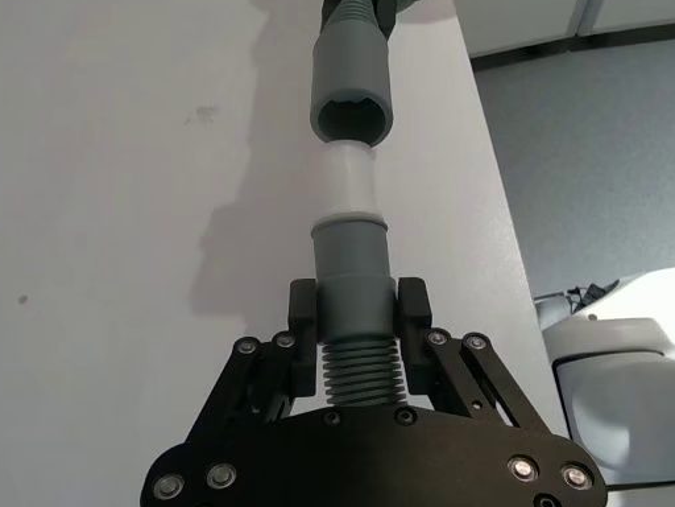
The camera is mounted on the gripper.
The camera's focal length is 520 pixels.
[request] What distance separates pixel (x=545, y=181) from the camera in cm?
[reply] 101.2
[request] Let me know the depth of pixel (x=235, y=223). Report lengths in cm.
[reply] 30.1
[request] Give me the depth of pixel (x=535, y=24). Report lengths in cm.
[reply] 106.3
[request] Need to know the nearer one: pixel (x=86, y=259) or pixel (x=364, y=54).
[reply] pixel (x=364, y=54)
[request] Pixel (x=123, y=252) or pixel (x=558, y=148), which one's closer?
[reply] pixel (x=123, y=252)
